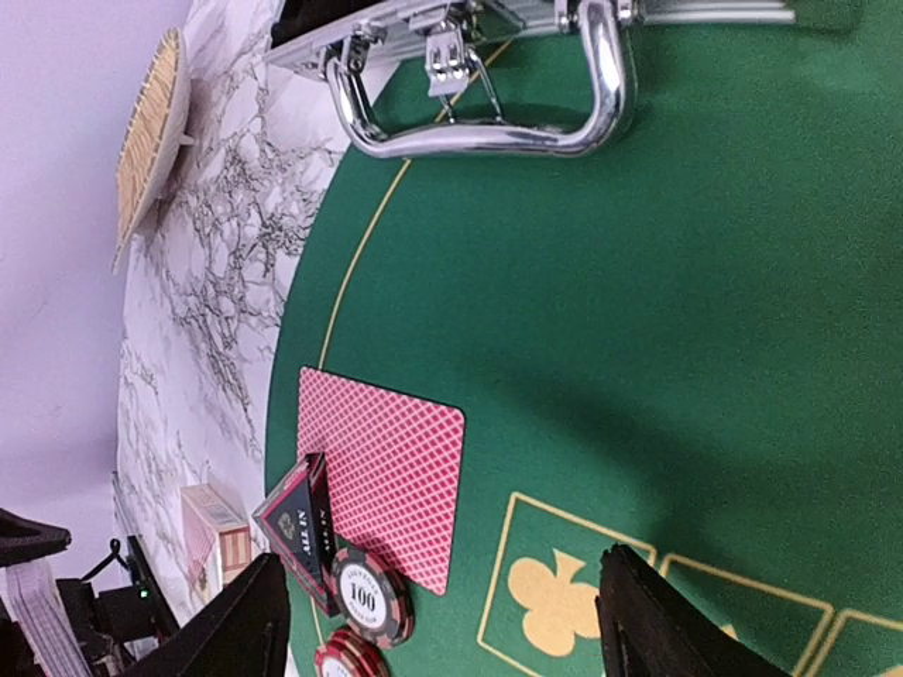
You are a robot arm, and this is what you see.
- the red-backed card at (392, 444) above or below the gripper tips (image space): above
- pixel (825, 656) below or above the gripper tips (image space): below
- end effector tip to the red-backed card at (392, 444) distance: 6.9 centimetres
